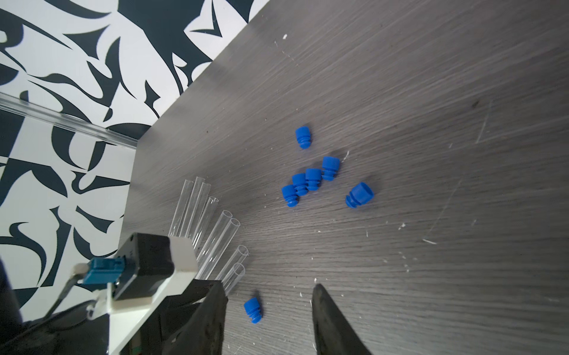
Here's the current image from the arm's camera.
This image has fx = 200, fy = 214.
gripper to the bare tube located at 236,274: go left or go right?

Left.

What is the fingertip distance to the blue stopper located at 360,195? Report lengths in cm.

10.3 cm.

fingertips to the bare tube located at 236,274, forward component along the approach axis only? Report lengths in cm.

11.8 cm.

